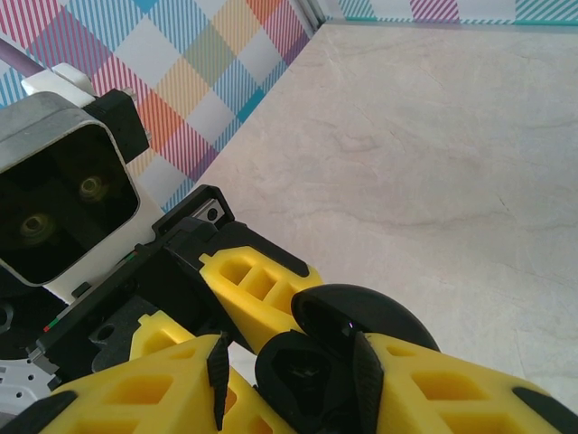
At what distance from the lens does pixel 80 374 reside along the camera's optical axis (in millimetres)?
128

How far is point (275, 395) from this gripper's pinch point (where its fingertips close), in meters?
0.013

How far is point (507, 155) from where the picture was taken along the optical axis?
426 millimetres

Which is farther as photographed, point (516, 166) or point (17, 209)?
point (516, 166)

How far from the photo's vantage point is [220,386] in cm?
8.6

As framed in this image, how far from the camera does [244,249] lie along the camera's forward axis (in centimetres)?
13.0

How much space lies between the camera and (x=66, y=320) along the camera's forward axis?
119 mm

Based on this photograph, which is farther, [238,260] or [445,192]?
[445,192]

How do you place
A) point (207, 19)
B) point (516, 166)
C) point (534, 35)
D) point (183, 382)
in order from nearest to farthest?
point (183, 382)
point (516, 166)
point (534, 35)
point (207, 19)

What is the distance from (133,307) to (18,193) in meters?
0.051

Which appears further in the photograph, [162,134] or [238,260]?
[162,134]

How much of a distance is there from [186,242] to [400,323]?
80 millimetres

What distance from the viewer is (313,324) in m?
0.103

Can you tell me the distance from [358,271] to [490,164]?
8.25 inches

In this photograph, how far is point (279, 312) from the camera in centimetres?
11.5

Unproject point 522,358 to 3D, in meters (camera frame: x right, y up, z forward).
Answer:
(0.222, -0.131, 0.328)

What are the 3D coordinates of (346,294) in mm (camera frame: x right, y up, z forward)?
(17, -21, 97)

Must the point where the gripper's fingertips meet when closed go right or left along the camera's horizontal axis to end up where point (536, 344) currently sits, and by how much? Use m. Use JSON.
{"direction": "right", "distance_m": 0.233}

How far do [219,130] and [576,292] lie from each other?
0.677 meters

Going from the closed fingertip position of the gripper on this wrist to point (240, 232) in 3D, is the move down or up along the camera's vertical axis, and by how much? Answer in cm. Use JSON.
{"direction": "up", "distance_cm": 3.0}

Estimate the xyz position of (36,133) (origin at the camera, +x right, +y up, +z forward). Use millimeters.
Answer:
(-62, 21, 87)

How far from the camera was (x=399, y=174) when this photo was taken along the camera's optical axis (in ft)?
1.615

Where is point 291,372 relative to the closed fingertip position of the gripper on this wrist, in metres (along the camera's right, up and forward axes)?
(0.000, -0.008, 0.007)

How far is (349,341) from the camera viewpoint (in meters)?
0.096

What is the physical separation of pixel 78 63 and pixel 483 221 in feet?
2.113

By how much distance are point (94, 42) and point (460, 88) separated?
579mm

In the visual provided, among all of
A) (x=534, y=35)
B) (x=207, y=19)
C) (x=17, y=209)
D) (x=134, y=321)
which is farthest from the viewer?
(x=207, y=19)
